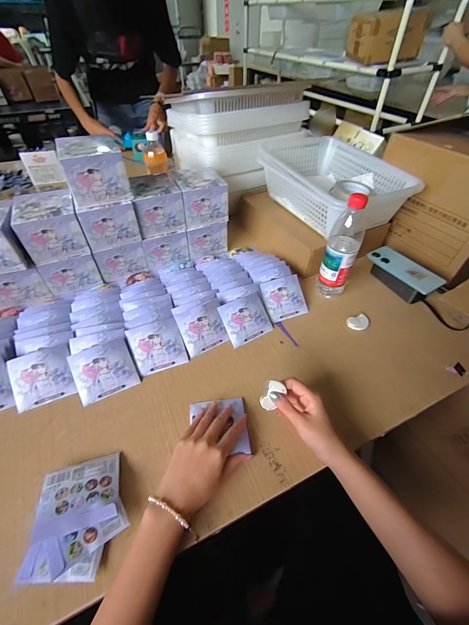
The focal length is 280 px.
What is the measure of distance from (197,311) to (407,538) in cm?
42.4

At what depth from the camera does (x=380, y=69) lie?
1.221 metres

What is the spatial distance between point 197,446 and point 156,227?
1.516 ft

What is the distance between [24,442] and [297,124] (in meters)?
0.927

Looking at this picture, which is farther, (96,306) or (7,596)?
(96,306)

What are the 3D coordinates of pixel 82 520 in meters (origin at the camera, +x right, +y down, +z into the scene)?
(-0.184, 0.251, 0.337)

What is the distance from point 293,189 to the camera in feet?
2.140

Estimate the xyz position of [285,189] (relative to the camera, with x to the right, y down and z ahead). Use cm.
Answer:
(12.5, -30.0, 68.4)

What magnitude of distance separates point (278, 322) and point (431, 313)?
333mm

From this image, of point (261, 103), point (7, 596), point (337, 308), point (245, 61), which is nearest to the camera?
point (7, 596)

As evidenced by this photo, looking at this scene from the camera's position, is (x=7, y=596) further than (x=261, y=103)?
No

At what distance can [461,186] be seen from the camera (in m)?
0.563

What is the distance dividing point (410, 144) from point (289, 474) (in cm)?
70.0

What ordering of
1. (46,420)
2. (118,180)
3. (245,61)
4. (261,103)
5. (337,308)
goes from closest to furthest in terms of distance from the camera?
(46,420) < (118,180) < (337,308) < (261,103) < (245,61)

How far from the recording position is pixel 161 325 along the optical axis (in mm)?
505

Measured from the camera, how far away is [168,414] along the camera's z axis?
454mm

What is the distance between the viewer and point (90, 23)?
0.861 m

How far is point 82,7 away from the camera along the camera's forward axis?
82.6cm

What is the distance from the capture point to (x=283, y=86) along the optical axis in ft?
2.288

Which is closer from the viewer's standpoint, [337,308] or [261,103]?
[337,308]

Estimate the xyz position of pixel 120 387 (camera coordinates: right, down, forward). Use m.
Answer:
(-0.193, 0.128, 0.476)

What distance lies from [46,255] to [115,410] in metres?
0.338

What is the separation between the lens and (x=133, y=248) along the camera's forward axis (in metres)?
0.626
